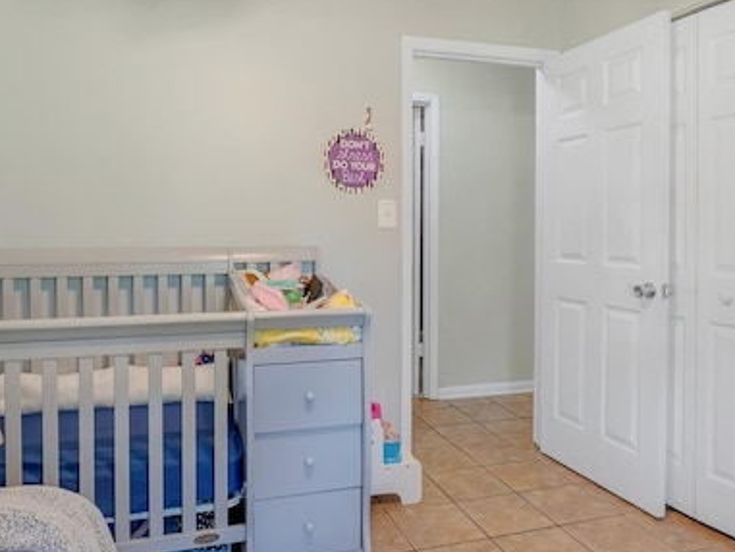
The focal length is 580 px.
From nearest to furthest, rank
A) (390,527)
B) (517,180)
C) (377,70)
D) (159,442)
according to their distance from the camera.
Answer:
(159,442) < (390,527) < (377,70) < (517,180)

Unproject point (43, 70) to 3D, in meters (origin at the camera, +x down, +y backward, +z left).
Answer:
(-0.83, -2.28, 1.30)

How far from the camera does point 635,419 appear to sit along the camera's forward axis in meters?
2.43

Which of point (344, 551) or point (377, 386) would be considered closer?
point (344, 551)

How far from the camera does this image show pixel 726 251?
2.12 metres

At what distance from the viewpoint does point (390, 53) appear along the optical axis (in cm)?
269

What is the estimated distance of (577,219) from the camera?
2687mm

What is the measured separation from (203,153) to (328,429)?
1.33m

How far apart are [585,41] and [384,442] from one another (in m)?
2.08

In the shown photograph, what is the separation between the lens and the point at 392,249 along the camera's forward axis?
2764mm

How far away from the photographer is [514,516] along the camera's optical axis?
2.35 meters

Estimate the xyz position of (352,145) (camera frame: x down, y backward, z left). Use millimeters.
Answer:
(-606, -2668, 72)

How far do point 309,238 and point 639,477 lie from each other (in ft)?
5.54

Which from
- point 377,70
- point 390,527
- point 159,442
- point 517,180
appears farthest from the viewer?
point 517,180

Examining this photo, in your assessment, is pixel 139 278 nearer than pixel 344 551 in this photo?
No

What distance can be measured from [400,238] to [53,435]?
1659 millimetres

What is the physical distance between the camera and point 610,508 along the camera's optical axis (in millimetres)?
2424

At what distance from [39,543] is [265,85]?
196 cm

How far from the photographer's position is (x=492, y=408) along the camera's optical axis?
3.72m

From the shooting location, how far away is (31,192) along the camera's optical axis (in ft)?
7.59

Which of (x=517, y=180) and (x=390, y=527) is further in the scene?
(x=517, y=180)

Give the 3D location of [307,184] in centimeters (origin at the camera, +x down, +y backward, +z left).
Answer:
(-42, -263, 27)

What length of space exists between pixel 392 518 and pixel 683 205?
167 cm
